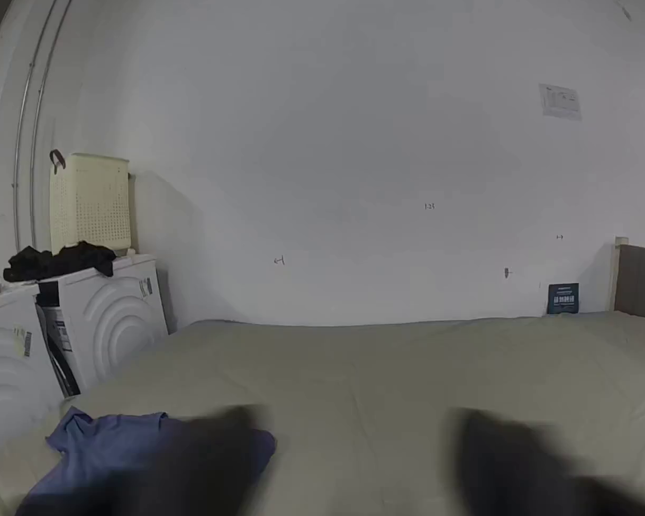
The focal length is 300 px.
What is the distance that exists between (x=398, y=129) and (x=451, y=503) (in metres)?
1.209

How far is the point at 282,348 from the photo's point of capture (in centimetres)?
97.1

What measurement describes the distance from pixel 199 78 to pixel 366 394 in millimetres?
1554

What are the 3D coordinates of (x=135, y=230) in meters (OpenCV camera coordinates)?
(-1.017, -0.166, 1.440)

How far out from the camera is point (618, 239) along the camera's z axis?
0.915 metres

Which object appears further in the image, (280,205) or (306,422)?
(280,205)

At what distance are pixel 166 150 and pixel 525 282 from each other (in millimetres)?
1793

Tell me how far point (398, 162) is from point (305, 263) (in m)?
0.569

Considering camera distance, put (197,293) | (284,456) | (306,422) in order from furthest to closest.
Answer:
1. (197,293)
2. (306,422)
3. (284,456)

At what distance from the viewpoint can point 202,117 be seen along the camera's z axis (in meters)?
1.289

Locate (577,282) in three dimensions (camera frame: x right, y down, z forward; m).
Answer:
(1.145, 0.086, 1.025)

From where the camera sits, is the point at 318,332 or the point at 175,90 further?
the point at 175,90

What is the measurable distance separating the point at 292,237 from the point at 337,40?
36.00 inches

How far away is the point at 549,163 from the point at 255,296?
56.47 inches

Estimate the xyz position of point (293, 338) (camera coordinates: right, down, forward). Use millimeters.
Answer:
(-110, 291, 1066)

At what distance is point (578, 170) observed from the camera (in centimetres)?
97.1

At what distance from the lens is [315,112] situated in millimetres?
1185

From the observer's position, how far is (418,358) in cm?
80.7

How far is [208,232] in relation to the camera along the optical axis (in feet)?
4.417

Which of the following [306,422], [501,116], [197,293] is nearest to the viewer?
[306,422]

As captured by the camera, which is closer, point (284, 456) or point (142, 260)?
point (284, 456)

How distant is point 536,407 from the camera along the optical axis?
0.478m

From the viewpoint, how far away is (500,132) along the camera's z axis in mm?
1038
